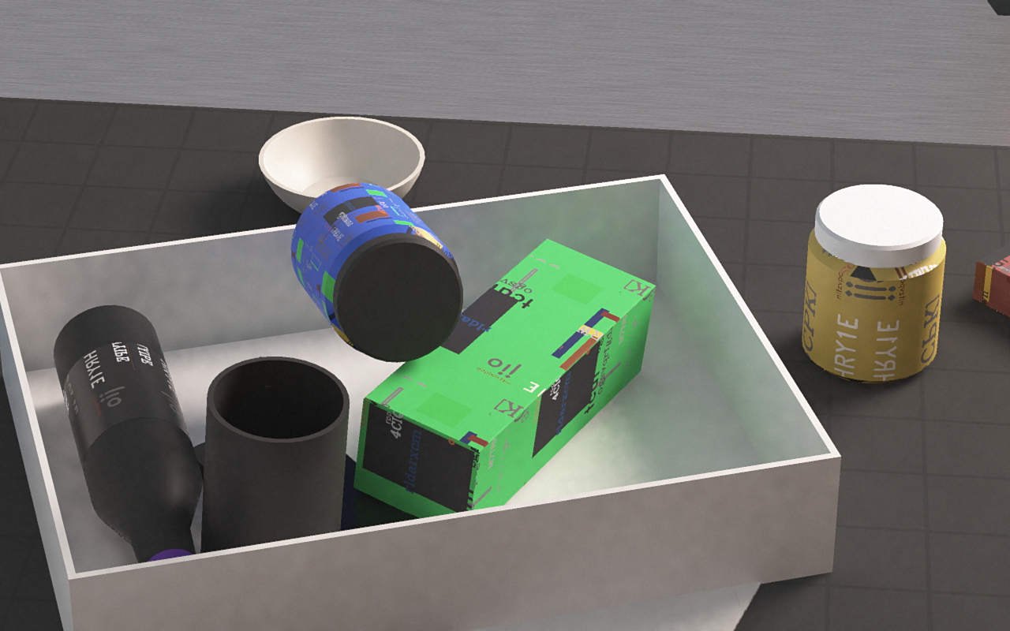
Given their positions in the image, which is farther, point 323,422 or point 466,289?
point 466,289

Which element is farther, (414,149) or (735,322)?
(414,149)

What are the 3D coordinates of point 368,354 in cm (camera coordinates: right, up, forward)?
(-7.3, -2.1, 163.4)

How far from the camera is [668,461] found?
66.85 inches

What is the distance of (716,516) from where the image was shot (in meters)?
1.58

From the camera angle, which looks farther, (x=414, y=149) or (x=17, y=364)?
(x=414, y=149)

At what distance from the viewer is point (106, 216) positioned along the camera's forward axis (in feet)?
6.31

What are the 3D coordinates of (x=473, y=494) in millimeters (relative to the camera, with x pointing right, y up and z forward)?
(-16, -95, 1612)

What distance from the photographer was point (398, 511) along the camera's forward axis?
1644 millimetres

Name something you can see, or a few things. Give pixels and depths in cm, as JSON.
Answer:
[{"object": "jar", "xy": [377, 273], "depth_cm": 162.1}, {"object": "bottle", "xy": [129, 430], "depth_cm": 161.8}]

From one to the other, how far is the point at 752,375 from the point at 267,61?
2179 millimetres

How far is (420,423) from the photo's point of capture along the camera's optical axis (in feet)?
5.28

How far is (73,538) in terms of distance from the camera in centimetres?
163.7

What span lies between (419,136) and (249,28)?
1902mm

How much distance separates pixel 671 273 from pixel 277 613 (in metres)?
0.40

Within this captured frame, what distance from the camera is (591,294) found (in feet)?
5.65

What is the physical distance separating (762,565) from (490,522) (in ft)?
0.52

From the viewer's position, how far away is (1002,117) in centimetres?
368.5
